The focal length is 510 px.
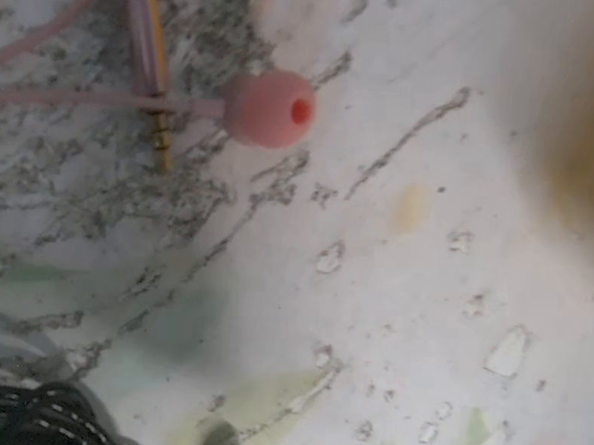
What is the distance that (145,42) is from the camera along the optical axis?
88mm

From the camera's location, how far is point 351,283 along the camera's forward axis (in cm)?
14.0

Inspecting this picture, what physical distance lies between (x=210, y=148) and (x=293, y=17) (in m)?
0.03

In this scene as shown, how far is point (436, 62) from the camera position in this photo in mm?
141

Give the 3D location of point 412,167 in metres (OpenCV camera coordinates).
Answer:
(0.025, -0.011, 0.144)

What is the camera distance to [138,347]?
102 mm

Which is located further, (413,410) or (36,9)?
(413,410)

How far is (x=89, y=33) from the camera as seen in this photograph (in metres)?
0.08

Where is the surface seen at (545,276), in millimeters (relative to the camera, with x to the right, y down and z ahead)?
(75, 18, 200)

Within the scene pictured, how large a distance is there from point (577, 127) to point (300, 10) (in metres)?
0.11

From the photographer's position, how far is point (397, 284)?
0.501 feet

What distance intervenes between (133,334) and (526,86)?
0.12 metres

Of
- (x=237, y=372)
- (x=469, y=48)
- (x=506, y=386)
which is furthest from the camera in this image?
(x=506, y=386)

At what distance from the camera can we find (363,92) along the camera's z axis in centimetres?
12.8

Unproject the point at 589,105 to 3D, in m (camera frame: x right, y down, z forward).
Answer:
(0.077, -0.029, 0.187)

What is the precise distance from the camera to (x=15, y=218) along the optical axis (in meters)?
0.08

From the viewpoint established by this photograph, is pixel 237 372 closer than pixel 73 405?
No

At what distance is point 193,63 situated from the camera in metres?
0.10

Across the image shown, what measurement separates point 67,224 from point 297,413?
83 millimetres

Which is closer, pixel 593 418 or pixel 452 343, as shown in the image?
pixel 452 343

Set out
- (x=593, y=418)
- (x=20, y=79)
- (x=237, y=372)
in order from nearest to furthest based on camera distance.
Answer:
(x=20, y=79), (x=237, y=372), (x=593, y=418)

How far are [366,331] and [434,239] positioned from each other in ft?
0.10
